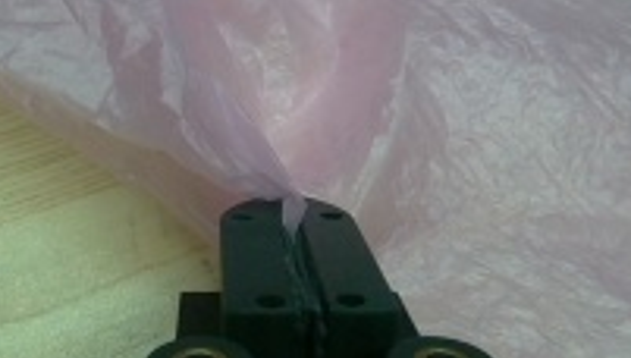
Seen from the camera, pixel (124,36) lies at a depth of 12.4 centimetres.
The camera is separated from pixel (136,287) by 11.4 centimetres.
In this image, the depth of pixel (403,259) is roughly 10.8 centimetres.
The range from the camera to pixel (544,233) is 12.7 centimetres.
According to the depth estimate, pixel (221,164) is 10.9 centimetres from the camera.
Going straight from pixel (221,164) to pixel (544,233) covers 5.9 centimetres.
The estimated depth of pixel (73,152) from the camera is 11.8 centimetres.
